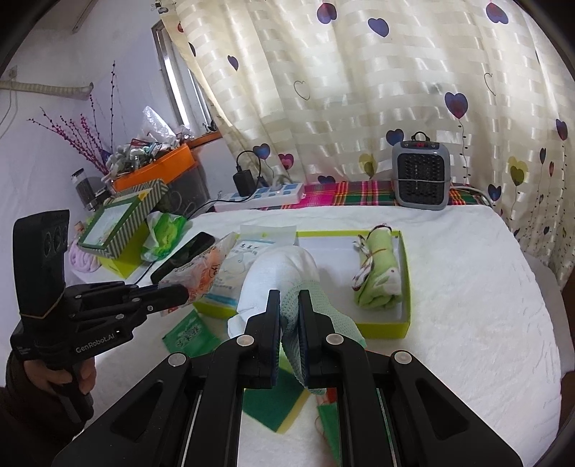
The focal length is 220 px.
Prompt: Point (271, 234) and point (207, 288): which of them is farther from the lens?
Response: Point (271, 234)

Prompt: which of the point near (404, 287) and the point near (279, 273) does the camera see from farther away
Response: The point near (404, 287)

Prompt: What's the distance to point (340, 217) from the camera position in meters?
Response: Roughly 0.419 m

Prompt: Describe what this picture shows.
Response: A black gripper reaches over a cluttered white table holding a shallow yellow-edged box, crumpled white and green items and a grey boxy device, with a heart-patterned curtain behind and a hand at the left.

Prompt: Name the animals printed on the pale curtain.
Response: They're hearts, not animals.

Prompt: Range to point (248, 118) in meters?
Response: Roughly 0.499 m

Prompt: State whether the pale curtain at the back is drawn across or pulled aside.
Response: Mostly drawn across

